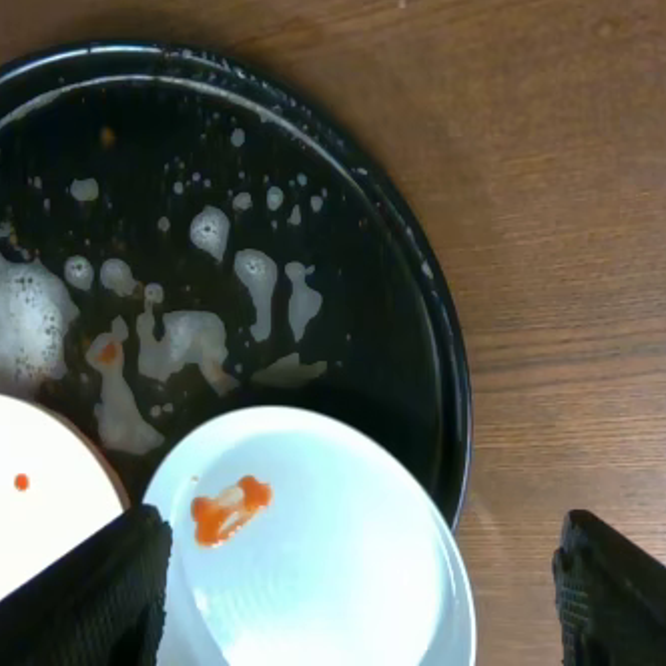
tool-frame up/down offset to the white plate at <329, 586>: 20 cm down
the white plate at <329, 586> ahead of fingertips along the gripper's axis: 17 cm
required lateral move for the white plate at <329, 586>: Left
